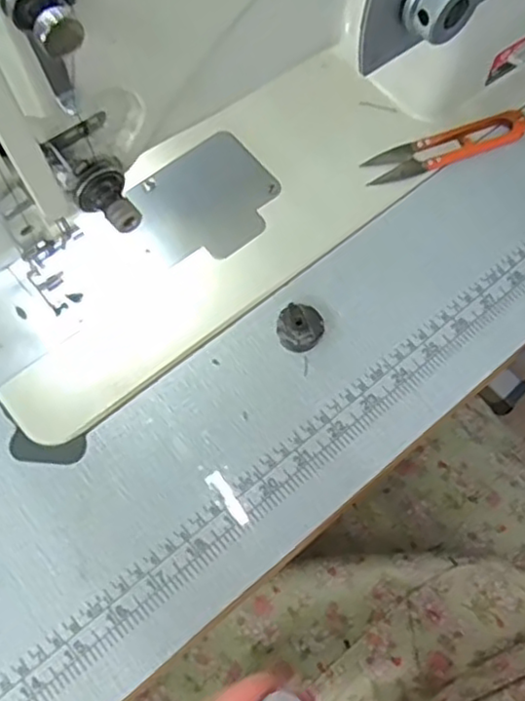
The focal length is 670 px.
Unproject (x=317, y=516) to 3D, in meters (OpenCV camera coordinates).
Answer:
(0.030, 0.091, 0.366)

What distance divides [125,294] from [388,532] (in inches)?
12.07

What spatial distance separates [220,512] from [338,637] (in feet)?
0.65

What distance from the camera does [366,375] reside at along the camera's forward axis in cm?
39.6

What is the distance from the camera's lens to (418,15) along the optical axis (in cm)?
31.8

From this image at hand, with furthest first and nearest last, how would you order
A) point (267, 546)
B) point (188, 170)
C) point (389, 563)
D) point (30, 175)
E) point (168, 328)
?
point (389, 563)
point (188, 170)
point (168, 328)
point (267, 546)
point (30, 175)

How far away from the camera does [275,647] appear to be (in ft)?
1.67

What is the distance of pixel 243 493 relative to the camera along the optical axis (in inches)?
14.58

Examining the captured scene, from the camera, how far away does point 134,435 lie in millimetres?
385

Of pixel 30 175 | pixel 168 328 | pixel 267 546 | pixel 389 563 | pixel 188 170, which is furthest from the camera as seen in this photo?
pixel 389 563

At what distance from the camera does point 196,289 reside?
0.42 meters

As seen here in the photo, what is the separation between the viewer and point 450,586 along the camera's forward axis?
0.49 meters

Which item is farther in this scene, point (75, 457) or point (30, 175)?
point (75, 457)

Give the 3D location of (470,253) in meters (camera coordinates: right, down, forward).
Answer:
(0.136, -0.063, 0.430)

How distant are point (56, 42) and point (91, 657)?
282 mm

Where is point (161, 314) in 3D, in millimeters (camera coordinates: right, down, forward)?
(-61, -22, 415)

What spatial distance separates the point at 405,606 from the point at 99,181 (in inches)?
14.76

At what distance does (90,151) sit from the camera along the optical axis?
0.951 ft

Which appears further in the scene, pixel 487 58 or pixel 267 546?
pixel 487 58

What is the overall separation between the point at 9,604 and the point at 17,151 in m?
0.23

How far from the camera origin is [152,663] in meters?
0.34

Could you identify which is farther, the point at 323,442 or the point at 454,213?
the point at 454,213
